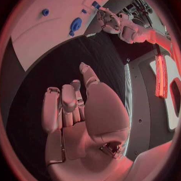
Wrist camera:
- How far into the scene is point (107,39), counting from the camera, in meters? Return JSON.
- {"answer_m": 1.69}
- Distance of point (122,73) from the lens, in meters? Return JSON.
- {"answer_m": 1.88}
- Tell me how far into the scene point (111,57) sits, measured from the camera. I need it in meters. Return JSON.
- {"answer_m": 1.45}
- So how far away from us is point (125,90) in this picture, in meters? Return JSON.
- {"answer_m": 1.75}
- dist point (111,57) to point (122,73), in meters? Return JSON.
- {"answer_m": 0.84}
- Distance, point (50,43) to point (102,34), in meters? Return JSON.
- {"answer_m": 2.10}
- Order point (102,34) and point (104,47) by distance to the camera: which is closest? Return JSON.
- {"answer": "point (104,47)"}
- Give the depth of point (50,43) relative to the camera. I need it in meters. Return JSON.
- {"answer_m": 0.14}
